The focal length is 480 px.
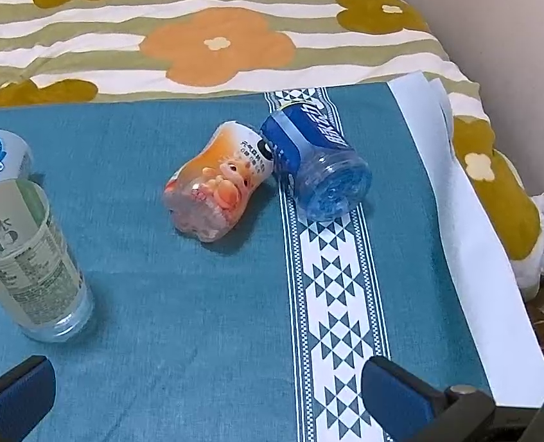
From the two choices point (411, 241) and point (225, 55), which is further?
point (225, 55)

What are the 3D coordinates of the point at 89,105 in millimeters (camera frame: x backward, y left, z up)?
(-469, 188, 125)

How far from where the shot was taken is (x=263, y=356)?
0.32m

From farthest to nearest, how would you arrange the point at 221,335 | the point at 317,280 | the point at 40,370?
the point at 317,280, the point at 221,335, the point at 40,370

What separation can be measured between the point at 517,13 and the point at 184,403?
0.91 metres

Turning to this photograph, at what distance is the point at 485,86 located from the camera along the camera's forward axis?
3.116 ft

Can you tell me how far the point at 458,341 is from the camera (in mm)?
331

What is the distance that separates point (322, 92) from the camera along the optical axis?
1.696 ft

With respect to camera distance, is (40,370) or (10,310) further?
(10,310)

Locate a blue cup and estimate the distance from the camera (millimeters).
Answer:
[320,158], 361 millimeters

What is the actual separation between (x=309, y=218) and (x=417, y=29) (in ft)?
2.39

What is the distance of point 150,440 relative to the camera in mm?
274

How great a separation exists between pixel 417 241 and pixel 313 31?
64.7cm

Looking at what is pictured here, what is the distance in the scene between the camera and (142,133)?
0.45 meters

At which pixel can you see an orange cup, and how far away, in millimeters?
(220, 184), 343 millimeters

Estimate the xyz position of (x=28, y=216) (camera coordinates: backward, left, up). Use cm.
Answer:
(-26.3, 14.6, 0.5)

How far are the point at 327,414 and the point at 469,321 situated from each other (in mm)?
119

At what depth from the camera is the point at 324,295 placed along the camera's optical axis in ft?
1.16

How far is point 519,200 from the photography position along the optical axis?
2.059 ft
